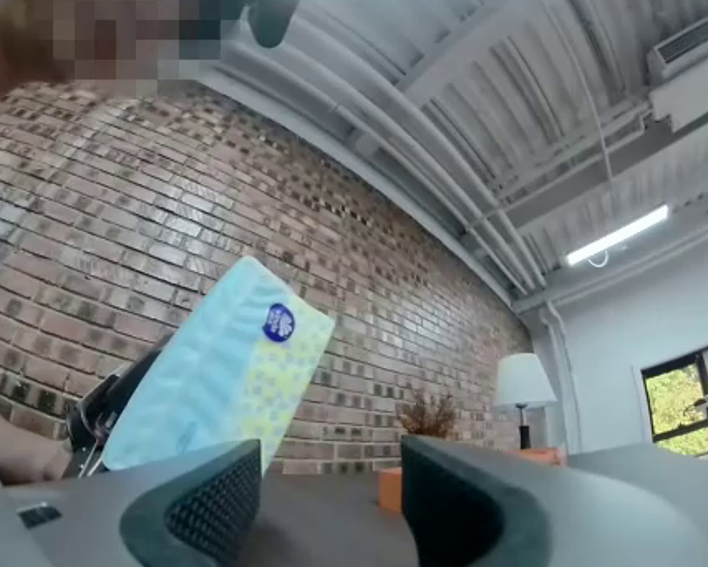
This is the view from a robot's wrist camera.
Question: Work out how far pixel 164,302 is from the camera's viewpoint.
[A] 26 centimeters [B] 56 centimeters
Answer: [B] 56 centimeters

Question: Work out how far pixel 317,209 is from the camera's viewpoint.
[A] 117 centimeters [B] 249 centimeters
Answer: [A] 117 centimeters

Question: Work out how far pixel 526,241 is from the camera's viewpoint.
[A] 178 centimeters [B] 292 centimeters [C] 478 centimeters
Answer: [B] 292 centimeters

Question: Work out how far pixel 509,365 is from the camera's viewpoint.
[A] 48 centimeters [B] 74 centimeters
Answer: [B] 74 centimeters

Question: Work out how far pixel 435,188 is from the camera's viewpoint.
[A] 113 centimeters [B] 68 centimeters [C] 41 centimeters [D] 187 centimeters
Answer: [D] 187 centimeters

